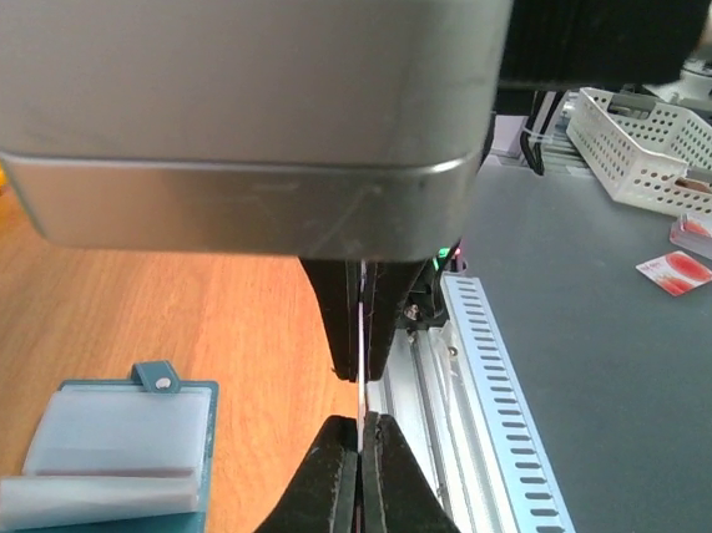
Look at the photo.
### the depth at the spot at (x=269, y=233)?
0.043 m.

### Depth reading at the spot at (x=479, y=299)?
0.480 m.

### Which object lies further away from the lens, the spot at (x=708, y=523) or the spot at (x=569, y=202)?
The spot at (x=569, y=202).

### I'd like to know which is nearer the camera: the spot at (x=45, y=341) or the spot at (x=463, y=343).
The spot at (x=45, y=341).

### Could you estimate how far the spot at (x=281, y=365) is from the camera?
0.378 m.

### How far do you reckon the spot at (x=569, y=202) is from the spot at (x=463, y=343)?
0.367 m.

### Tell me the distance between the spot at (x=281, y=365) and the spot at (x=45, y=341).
0.172 m.

